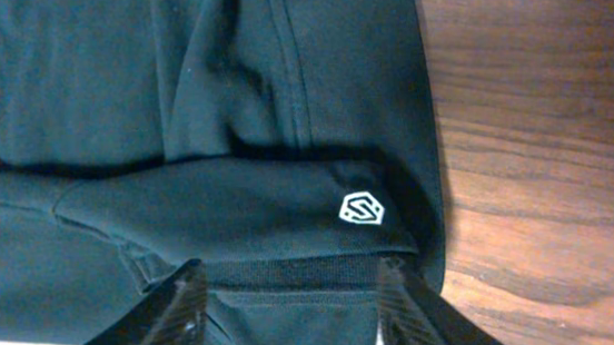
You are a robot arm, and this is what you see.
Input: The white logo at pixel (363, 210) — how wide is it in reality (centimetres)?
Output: about 1.9 centimetres
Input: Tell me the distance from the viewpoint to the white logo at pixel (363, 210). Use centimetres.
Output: about 16.1 centimetres
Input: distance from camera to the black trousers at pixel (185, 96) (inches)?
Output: about 7.3 inches
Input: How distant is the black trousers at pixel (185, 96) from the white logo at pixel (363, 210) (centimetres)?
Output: about 10.6 centimetres
